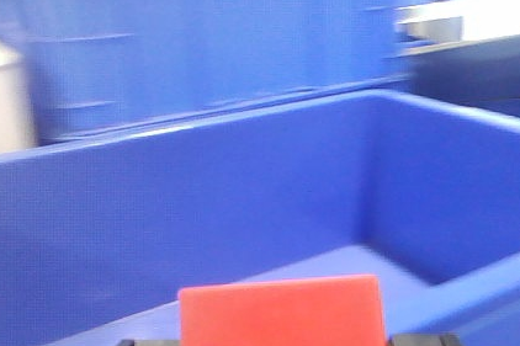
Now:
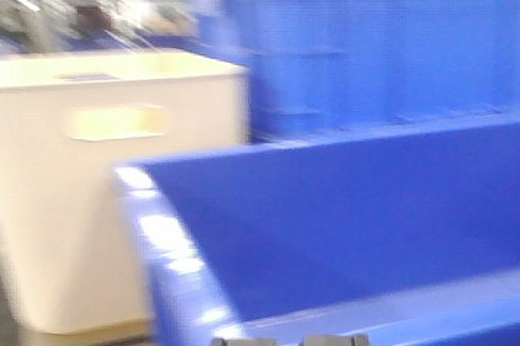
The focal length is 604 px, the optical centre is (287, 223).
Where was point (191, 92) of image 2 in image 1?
out of view
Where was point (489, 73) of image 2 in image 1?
[301, 51]
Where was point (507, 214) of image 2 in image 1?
[325, 197]
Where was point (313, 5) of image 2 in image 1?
out of view
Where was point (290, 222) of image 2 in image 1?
[84, 229]
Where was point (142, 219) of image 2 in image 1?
out of view
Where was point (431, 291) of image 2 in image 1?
[253, 282]
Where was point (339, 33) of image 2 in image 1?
[126, 16]
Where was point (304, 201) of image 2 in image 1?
[99, 205]
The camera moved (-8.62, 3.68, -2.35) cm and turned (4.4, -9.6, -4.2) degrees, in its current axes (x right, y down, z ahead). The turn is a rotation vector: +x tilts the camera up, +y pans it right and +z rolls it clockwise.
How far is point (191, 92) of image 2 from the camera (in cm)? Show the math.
Same point in image 1: out of view, so can't triangulate
Estimated depth ≈ 52.9 cm
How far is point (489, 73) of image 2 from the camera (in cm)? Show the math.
Same point in image 1: (301, 51)
Lens distortion: small
Corrected for the turn = (301, 51) rotated by (-4.4, 9.6, 4.2) degrees = (413, 103)
Disparity in x = 413 - 489 = -76 px
Pixels from centre = 413 - 287 = 126 px
Depth = (focal length * move right - pixels from centre * move ahead) / disparity = (604 * (-8.62) - 126 * (-2.35)) / (-76) = (-5206.48 - (-296.1)) / (-76) = -4910.38 / (-76) = 64.6 cm
